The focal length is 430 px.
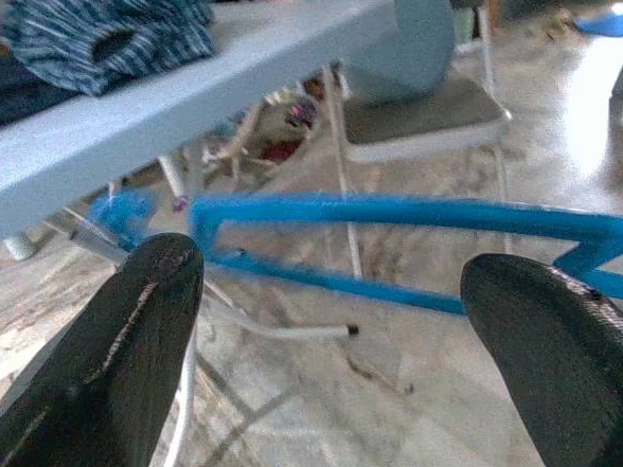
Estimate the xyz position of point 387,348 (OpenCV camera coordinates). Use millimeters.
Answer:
(177, 271, 1004)

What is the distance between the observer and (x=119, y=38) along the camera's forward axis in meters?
0.488

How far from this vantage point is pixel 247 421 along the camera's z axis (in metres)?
0.931

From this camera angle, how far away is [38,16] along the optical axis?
48.6cm

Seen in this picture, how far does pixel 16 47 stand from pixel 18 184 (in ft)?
0.864

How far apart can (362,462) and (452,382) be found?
253mm

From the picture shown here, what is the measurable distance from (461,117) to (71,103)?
0.778 metres

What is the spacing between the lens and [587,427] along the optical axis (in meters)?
0.064

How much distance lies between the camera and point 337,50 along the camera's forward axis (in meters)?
0.547

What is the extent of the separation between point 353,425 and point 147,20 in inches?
31.43

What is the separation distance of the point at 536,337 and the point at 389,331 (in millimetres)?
1001

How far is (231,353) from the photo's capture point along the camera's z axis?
1.089m

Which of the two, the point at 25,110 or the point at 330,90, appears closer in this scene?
the point at 25,110

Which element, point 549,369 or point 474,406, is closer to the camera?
point 549,369

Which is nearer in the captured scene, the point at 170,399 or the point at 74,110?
the point at 170,399

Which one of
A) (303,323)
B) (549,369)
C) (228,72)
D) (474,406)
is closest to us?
(549,369)

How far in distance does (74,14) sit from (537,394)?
0.583 m

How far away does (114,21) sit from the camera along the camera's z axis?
0.501m

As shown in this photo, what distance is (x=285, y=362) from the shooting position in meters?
1.031

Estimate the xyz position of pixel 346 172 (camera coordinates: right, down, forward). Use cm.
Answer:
(9.2, -16.0, 112.8)

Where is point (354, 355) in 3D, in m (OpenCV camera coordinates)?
(0.101, 0.287, 1.009)

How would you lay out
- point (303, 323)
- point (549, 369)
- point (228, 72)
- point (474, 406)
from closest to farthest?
point (549, 369) → point (228, 72) → point (474, 406) → point (303, 323)

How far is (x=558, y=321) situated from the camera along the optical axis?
0.071 meters
